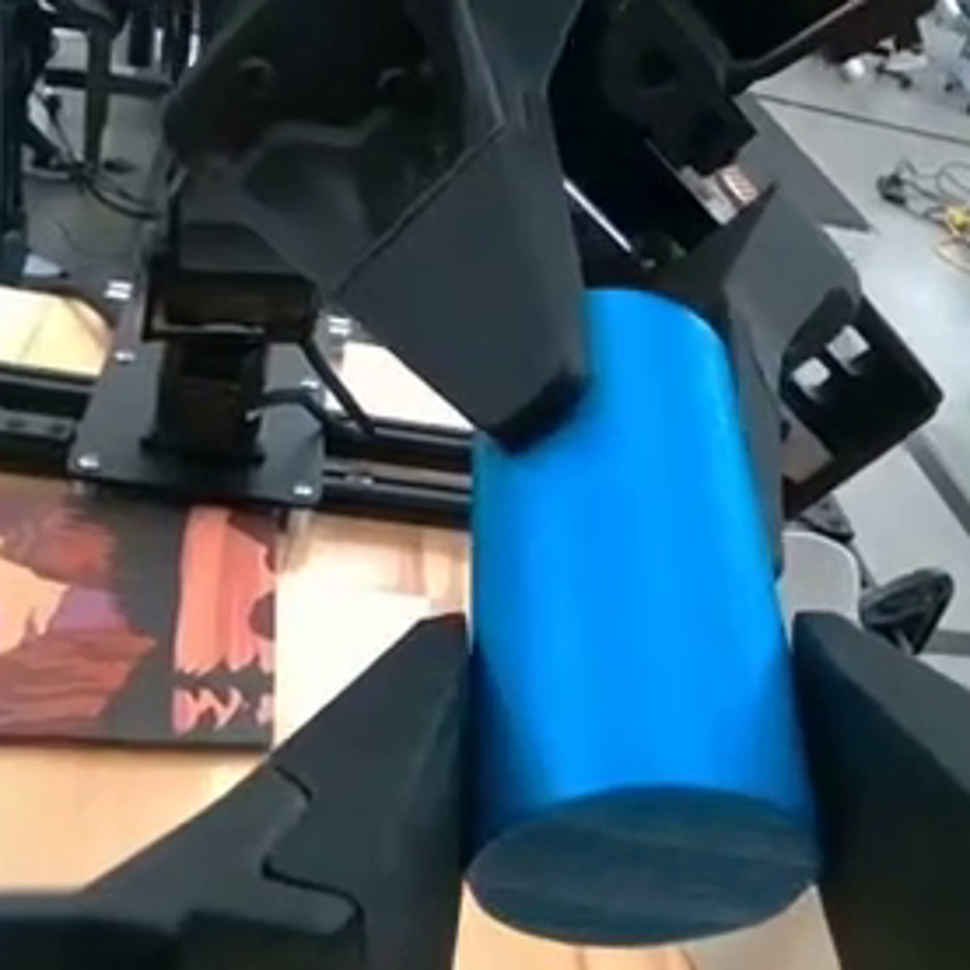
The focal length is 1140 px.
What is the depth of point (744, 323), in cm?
16.0
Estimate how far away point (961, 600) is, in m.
2.27
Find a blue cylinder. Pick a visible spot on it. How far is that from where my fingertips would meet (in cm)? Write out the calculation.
Where the fingertips would meet: at (621, 683), depth ≈ 10.9 cm
Blue cylinder: at (642, 821), depth ≈ 8.7 cm
Ahead = object depth - fingertip depth = 8.7 - 10.9 = -2.2 cm
Right of the fingertips ≈ 0.0 cm
Down from the fingertips ≈ 0.7 cm
Total distance = √(ahead² + right² + down²) = √((-2.2)² + 0.0² + 0.7²) = 2.3 cm
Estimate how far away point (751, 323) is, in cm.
16.3
